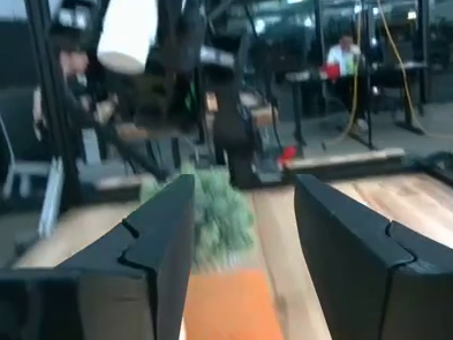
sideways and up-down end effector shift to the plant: 0.4 centimeters to the left / 17.5 centimeters down.
